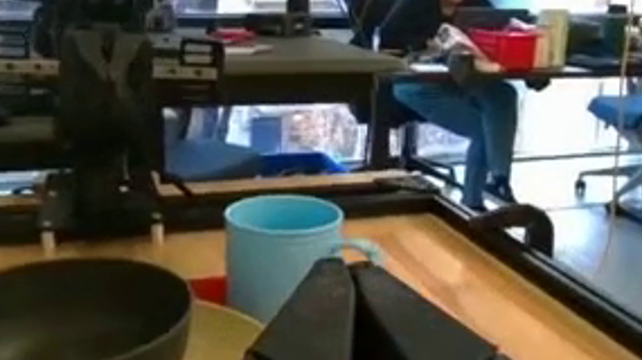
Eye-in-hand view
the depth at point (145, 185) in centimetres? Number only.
77.6
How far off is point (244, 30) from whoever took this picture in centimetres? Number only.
143.5
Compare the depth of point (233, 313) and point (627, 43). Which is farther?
point (627, 43)
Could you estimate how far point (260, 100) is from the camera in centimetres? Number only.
112.3
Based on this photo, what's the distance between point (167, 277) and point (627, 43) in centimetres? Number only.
299.6
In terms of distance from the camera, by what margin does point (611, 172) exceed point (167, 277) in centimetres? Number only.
345.1
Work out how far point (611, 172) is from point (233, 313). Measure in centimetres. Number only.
374.1
